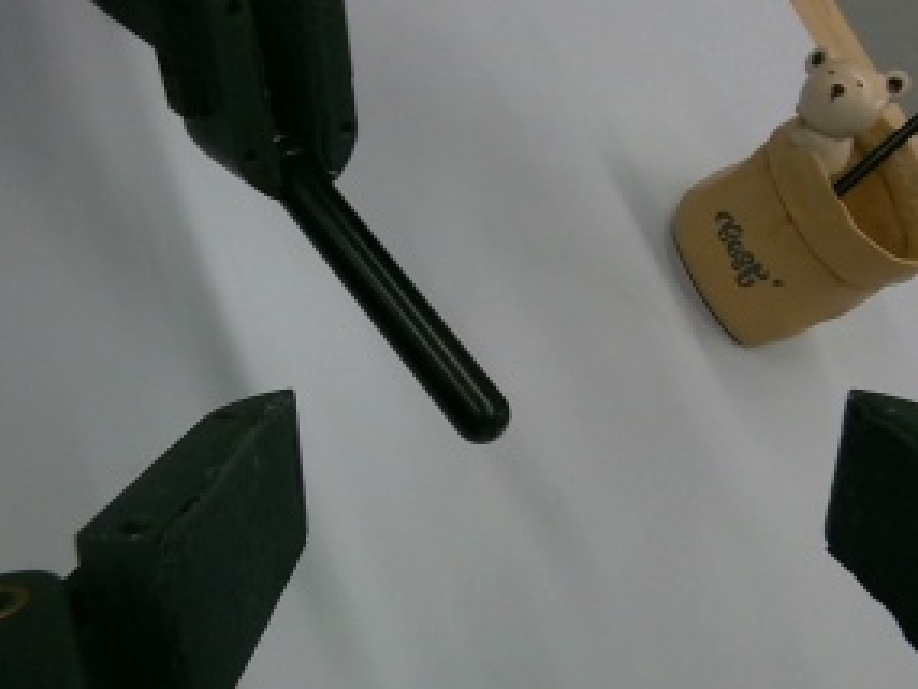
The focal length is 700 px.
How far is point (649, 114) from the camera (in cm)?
34.4
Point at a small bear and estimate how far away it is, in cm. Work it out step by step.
Position in the image: (848, 91)
Endpoints: (808, 77), (869, 125)
Span in the image = √((869 − 808)² + (125 − 77)²) = 78 px
Actual span ≈ 2.6 cm
Depth = focal length × actual span / span in the image = 700 × 2.6 / 78 = 23.3 cm
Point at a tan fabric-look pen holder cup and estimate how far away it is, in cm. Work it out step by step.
Position in the image: (793, 249)
Endpoints: (767, 142), (855, 303)
Span in the image = √((855 − 767)² + (303 − 142)²) = 183 px
Actual span ≈ 7.0 cm
Depth = focal length × actual span / span in the image = 700 × 7.0 / 183 = 26.8 cm
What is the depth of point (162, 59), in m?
0.139
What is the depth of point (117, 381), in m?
0.199
